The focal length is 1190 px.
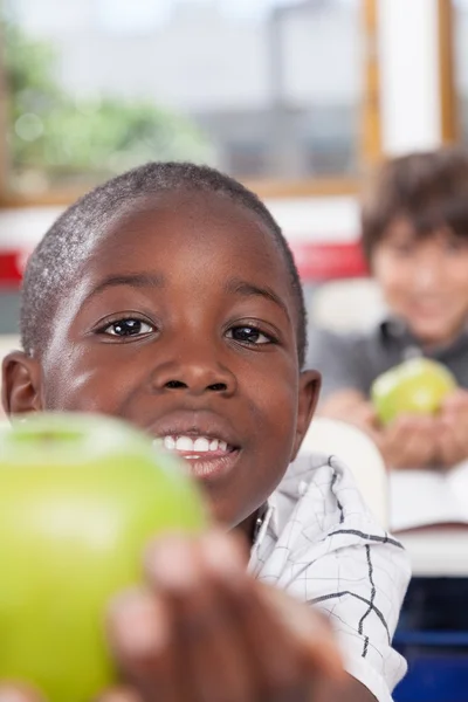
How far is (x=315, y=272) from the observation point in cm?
416

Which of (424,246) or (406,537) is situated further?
(424,246)

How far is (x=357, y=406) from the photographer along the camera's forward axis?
206 centimetres

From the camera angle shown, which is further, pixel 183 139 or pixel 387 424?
pixel 183 139

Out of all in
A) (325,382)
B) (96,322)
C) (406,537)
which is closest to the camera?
(96,322)

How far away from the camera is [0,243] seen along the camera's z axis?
4352mm

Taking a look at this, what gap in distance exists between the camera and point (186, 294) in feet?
2.67

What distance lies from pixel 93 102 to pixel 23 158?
341mm

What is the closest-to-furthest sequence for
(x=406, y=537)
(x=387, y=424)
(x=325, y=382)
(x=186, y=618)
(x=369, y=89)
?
(x=186, y=618)
(x=406, y=537)
(x=387, y=424)
(x=325, y=382)
(x=369, y=89)

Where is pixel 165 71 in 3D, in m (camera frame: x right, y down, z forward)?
(-0.26, -1.07, 4.54)

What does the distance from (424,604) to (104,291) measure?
557 millimetres

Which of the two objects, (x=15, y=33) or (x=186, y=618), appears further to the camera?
(x=15, y=33)

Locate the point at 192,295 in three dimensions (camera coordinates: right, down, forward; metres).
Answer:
(-0.03, -0.04, 0.81)

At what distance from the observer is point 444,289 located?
254 cm

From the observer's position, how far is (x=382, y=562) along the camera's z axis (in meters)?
0.89

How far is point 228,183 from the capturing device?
0.95m

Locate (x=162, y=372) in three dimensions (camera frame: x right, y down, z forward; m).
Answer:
(-0.05, 0.01, 0.79)

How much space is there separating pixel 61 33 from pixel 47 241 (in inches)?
148

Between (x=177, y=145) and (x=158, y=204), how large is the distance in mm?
3675

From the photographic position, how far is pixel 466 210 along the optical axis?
2453 millimetres

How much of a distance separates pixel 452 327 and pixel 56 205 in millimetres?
2235

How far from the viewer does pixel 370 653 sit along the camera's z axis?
793 mm

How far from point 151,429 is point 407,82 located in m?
3.75
